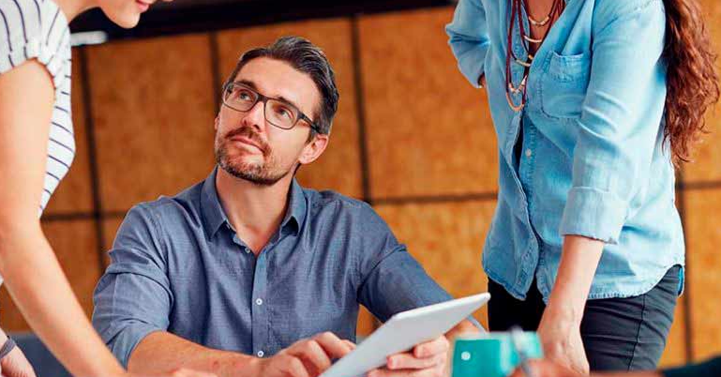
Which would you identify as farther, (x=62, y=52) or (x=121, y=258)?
(x=121, y=258)

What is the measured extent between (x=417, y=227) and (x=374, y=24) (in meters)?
1.14

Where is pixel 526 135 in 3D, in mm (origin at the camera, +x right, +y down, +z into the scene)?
(314, -101, 2138)

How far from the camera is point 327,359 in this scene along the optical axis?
1.78 meters

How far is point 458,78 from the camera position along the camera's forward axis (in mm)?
6046

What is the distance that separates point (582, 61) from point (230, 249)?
2.63 feet

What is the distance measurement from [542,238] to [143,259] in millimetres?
768

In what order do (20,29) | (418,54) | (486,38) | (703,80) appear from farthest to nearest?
(418,54), (486,38), (703,80), (20,29)

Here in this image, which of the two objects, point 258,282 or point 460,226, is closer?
point 258,282

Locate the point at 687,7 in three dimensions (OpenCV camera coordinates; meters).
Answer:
(0.56, -0.31, 1.95)

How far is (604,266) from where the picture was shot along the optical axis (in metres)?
2.03

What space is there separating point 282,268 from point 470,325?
1.33 ft

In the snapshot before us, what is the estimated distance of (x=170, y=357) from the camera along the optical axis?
196 centimetres

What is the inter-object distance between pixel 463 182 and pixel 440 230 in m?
0.29

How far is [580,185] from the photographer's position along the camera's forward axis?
6.12ft

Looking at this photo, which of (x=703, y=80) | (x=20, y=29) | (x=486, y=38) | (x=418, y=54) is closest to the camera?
(x=20, y=29)

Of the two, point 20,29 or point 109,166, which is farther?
point 109,166

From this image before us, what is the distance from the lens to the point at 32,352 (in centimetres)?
282

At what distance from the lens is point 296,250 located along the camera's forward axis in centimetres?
230

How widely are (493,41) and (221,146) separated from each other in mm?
625

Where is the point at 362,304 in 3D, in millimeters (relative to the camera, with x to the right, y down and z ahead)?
(4, 245, 2378)

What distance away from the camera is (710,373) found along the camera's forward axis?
122cm

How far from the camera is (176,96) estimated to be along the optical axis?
6565 millimetres
